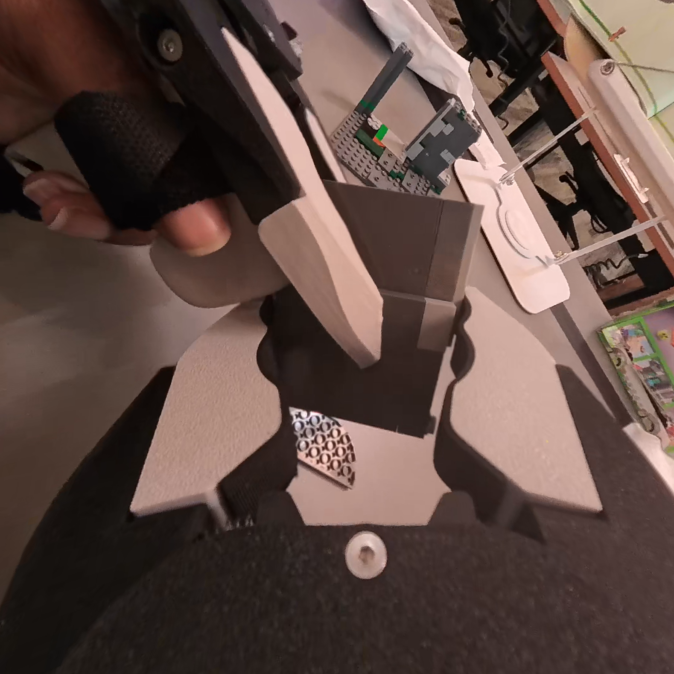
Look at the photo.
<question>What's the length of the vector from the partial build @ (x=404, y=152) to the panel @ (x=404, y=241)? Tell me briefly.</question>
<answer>They're about 307 mm apart.</answer>
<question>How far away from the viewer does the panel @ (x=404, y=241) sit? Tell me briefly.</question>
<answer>It's about 108 mm away.</answer>
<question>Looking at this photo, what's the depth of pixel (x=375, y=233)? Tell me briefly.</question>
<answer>It's about 109 mm away.</answer>
